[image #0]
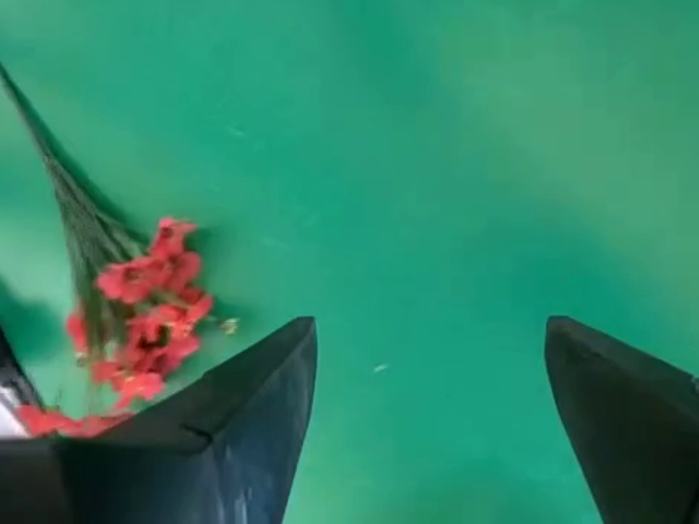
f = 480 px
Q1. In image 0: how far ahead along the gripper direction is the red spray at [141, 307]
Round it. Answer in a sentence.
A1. I'd say 7 inches.

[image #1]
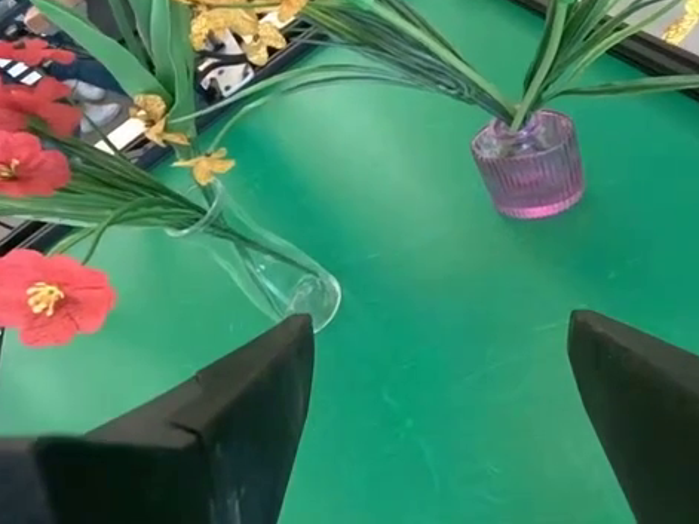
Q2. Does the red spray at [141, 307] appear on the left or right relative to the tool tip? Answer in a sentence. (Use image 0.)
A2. I'd say left.

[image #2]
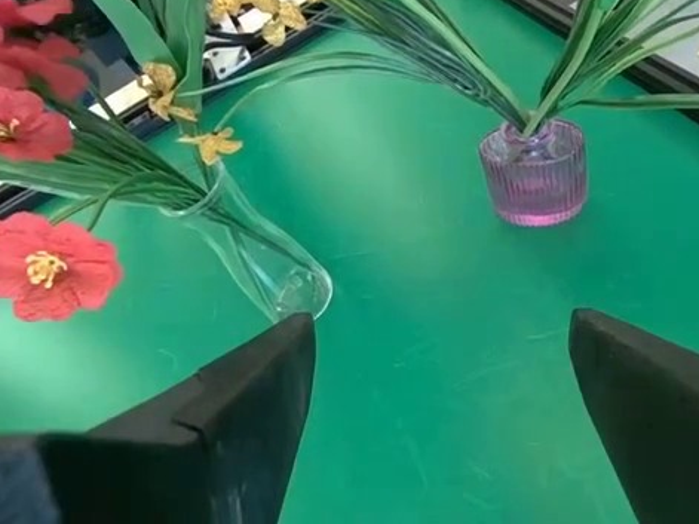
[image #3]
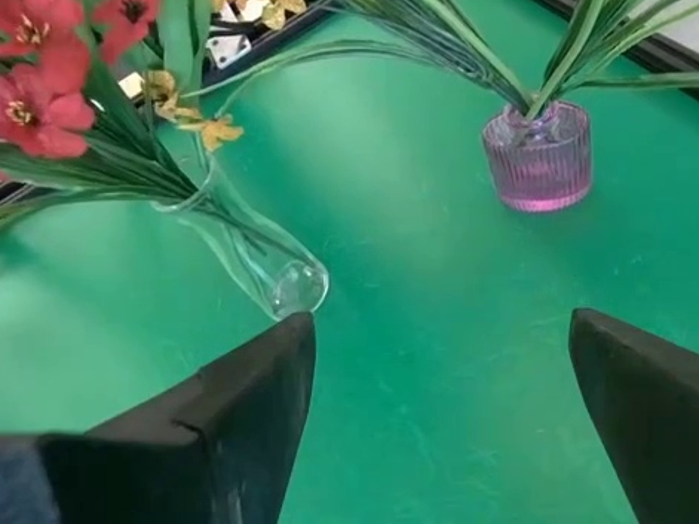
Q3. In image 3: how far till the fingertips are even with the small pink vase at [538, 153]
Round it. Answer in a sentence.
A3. I'd say 9 inches.

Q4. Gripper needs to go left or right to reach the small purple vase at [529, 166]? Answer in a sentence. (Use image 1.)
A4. That's right.

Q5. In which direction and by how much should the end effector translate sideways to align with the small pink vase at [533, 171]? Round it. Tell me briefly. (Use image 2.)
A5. Maybe 3 inches right.

